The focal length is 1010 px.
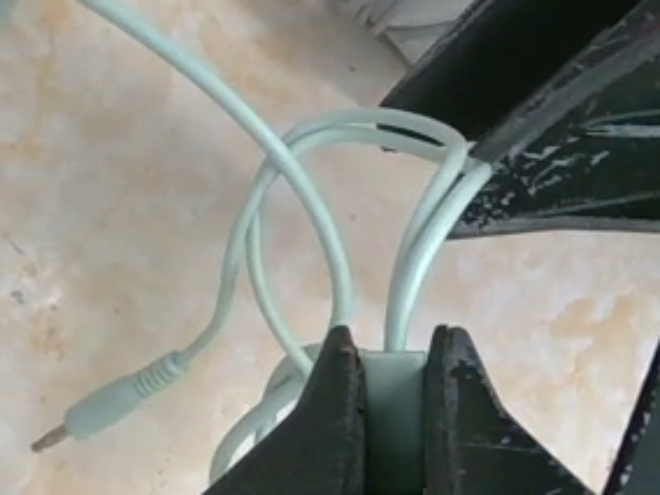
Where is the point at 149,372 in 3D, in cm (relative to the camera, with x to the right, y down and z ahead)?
(-5.6, 3.9, 32.1)

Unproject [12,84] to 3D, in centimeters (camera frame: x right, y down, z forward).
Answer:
(-10.1, -5.2, 32.9)

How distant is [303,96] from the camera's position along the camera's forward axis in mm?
381

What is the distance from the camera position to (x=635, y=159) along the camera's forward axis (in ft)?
0.680

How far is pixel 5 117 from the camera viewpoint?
325 millimetres

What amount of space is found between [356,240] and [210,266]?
6.0 centimetres

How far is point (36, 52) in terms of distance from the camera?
336 millimetres

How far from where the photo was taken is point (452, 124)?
0.236 metres

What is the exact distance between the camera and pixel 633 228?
0.704 ft

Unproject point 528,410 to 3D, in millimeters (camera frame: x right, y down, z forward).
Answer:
(78, 63, 390)

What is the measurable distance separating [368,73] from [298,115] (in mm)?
39

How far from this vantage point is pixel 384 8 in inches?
14.19

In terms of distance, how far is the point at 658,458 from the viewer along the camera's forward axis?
0.412 meters

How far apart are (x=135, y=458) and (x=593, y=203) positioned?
172mm

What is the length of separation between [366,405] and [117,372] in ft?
0.684

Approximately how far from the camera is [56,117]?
33.4 cm

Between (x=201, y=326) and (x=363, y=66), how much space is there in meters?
0.129

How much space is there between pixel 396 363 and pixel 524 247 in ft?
0.956
